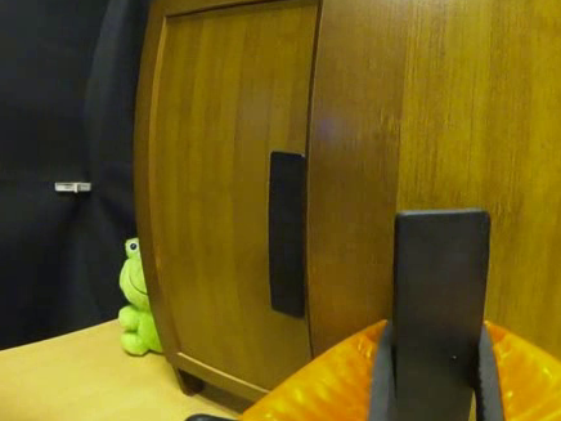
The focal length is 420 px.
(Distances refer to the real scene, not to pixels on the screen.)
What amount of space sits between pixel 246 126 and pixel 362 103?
0.236 meters

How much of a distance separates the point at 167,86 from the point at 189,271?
214mm

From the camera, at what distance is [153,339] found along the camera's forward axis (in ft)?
2.082

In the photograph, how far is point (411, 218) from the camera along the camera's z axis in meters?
0.115

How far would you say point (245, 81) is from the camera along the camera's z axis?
13.66 inches

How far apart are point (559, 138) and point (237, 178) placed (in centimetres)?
28.2

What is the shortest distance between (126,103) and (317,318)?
0.991 metres

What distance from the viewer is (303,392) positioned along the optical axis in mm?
105

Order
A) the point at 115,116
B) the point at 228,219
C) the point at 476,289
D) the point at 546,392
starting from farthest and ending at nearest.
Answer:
1. the point at 115,116
2. the point at 228,219
3. the point at 476,289
4. the point at 546,392

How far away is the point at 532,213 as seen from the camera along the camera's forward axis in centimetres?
13.7

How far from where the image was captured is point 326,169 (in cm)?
13.7

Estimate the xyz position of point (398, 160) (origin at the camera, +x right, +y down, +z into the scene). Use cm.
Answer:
(4.0, -1.9, 13.4)

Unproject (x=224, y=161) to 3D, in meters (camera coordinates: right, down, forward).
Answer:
(-0.052, -0.048, 0.377)

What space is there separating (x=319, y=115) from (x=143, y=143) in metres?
0.345

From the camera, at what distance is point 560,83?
124 mm

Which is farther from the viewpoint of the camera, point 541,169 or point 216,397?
point 216,397

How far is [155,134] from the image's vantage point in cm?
42.6

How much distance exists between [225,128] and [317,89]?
0.820ft

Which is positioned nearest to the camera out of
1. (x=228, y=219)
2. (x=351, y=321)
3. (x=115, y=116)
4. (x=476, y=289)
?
(x=476, y=289)

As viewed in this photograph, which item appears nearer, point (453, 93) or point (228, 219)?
point (453, 93)

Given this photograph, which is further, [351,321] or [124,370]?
[124,370]

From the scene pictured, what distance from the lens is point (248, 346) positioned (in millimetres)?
423

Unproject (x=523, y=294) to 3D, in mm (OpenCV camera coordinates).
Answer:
(95, 43, 146)
